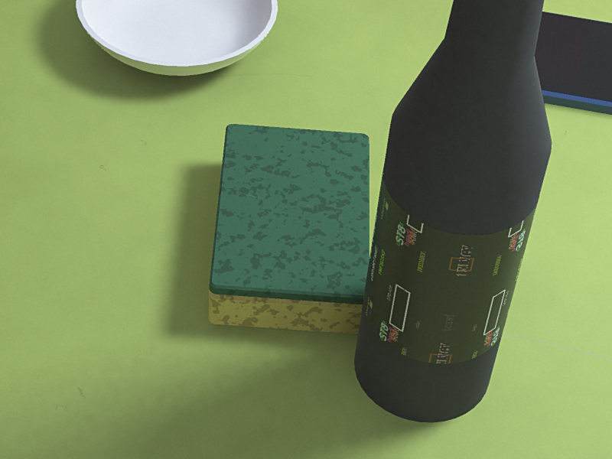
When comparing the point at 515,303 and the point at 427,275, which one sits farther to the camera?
the point at 515,303

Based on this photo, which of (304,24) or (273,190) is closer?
(273,190)

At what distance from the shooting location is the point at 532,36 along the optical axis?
1.550 feet

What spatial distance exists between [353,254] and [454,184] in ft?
0.437

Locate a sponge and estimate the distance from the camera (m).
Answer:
[291, 229], 0.631 m

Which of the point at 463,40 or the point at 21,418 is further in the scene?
the point at 21,418

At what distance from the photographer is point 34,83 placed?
729 millimetres

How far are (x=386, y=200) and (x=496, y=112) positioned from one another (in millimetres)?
65

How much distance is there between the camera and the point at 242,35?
0.758 meters

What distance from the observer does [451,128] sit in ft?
1.603

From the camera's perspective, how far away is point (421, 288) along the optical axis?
21.14 inches

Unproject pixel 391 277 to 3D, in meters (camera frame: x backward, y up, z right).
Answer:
(-0.546, -0.019, 0.033)

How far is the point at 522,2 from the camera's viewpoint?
45.8 centimetres

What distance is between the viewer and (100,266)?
25.32 inches

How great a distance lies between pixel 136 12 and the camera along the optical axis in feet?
2.526

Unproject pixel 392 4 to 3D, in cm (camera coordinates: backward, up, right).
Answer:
(-79.9, 12.9, 4.9)

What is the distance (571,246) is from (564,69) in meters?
0.126

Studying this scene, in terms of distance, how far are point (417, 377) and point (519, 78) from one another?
14.9 cm
